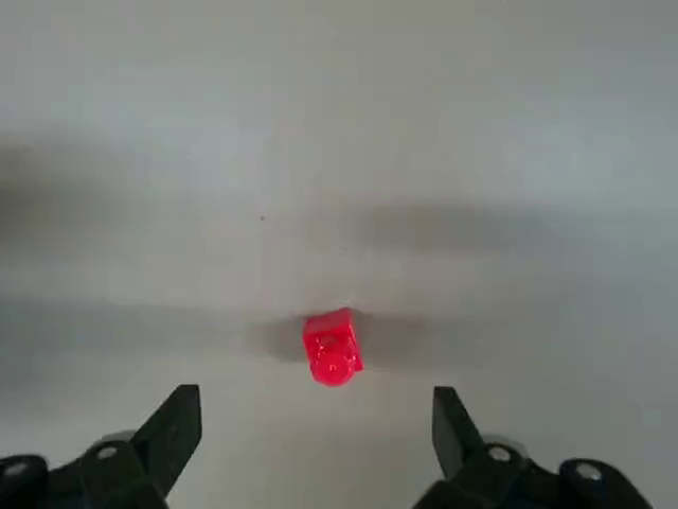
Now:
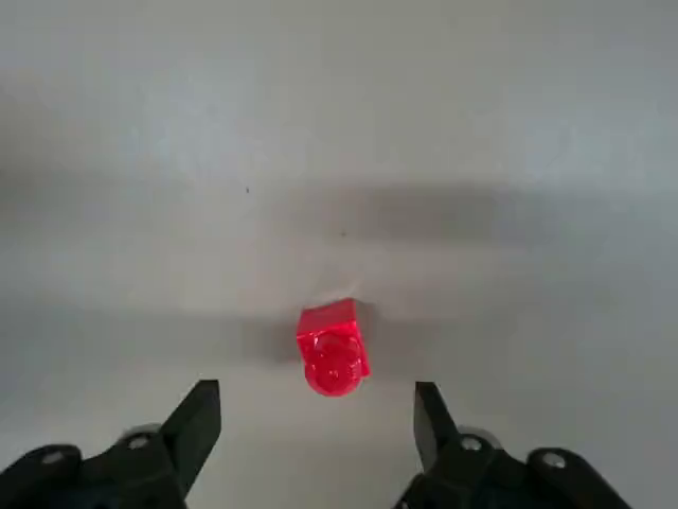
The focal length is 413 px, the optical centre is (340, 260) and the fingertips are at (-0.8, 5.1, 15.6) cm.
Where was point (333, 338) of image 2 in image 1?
[332, 338]
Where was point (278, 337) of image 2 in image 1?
[283, 336]
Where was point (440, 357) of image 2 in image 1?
[439, 353]
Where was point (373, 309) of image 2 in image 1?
[368, 314]
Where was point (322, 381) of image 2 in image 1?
[323, 373]
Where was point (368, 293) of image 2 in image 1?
[367, 298]
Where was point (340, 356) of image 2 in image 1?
[339, 352]
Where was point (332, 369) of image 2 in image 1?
[332, 363]
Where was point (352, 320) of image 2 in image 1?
[348, 325]
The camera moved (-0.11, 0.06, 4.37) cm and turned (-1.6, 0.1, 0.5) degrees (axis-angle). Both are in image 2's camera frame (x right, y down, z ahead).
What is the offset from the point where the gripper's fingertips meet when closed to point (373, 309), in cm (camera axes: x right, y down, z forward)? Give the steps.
In image 1: (368, 314)
Lens distortion: small
With the camera's turn undone = (368, 314) rotated by (1.6, -0.1, -0.5) degrees = (368, 302)
Disparity in y = 302 - 309 = -7 px, too small to triangulate
Estimated depth: about 23.7 cm
Right of the camera = (x - centre x) * depth / focal length = (373 - 340) * 23.7 / 413 = 1.9 cm
Down from the camera = (y - centre y) * depth / focal length = (309 - 260) * 23.7 / 413 = 2.8 cm
Offset = (right, down, depth) - fingertips = (1.9, 2.8, 23.7) - (-0.8, 5.1, 15.6) = (2.7, -2.3, 8.1) cm
Between the fingers? no
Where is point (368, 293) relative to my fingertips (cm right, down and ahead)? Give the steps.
In image 1: (367, 298)
Lens distortion: small
With the camera's turn undone = (367, 298) rotated by (1.6, -0.1, -0.5) degrees = (366, 286)
Disparity in y = 286 - 293 = -7 px, too small to triangulate
Estimated depth: about 23.5 cm
Right of the camera = (x - centre x) * depth / focal length = (368 - 340) * 23.5 / 413 = 1.6 cm
Down from the camera = (y - centre y) * depth / focal length = (293 - 260) * 23.5 / 413 = 1.9 cm
Offset = (right, down, depth) - fingertips = (1.6, 1.9, 23.5) - (-0.8, 5.1, 15.6) = (2.4, -3.2, 7.9) cm
Between the fingers? no
